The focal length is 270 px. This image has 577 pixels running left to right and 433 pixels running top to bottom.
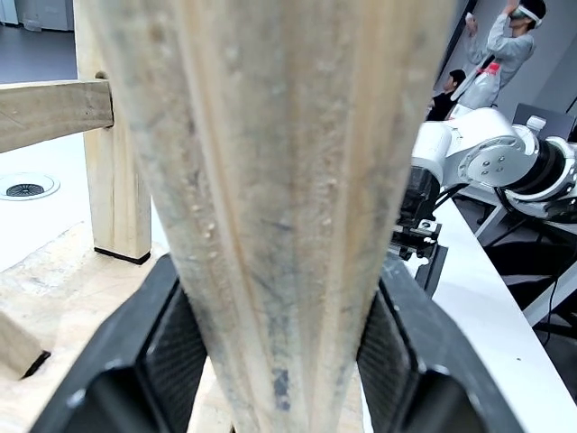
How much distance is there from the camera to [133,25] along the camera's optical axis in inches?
2.37

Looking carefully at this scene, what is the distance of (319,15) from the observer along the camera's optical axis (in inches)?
2.25

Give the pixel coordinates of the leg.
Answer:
[271, 207]

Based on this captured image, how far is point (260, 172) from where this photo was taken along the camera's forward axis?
7.0cm

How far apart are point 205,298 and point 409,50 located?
0.246 feet

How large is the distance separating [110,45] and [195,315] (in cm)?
6.8

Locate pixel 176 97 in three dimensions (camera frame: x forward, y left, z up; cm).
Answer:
(6.7, 2.7, 3.2)

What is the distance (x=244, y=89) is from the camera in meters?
0.065

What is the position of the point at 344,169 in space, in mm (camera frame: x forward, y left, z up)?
(69, -14, 16)

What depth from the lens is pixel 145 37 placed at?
6.1 centimetres

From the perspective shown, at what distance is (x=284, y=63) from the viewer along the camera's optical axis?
0.062 m

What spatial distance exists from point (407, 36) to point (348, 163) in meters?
0.030

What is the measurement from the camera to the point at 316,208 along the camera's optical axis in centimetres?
7.1

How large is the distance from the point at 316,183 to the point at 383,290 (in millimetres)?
32

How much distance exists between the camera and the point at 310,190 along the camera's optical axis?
7.0 cm
